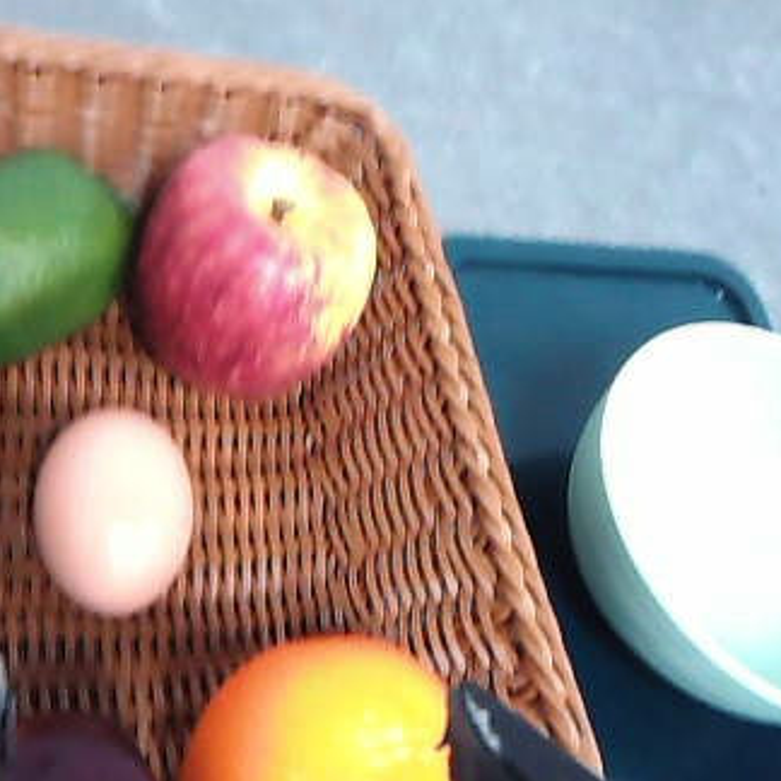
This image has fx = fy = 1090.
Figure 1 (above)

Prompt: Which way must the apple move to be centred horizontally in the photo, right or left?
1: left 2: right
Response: 2

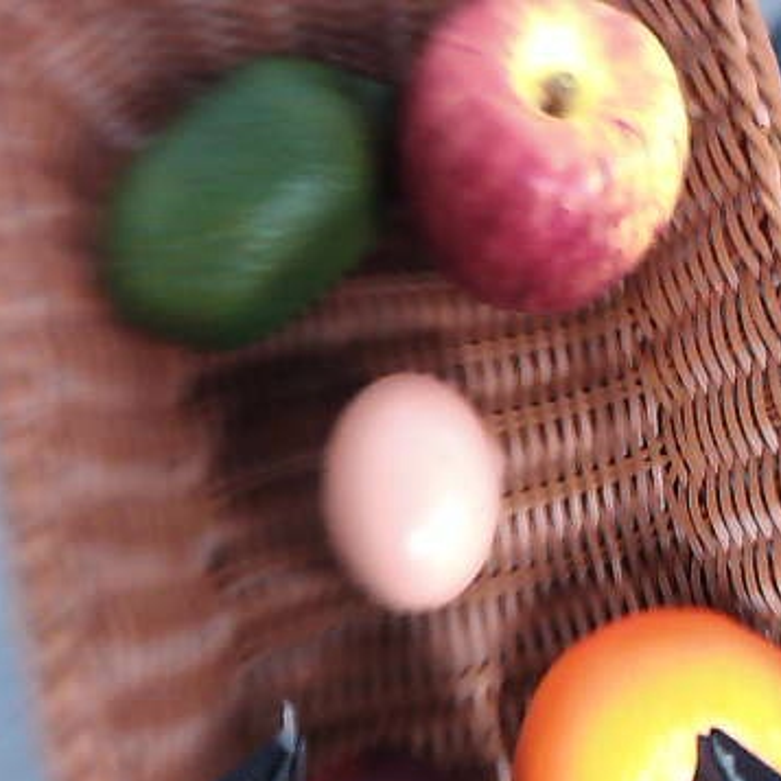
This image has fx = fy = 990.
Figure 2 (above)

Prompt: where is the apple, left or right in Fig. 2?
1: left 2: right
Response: 2

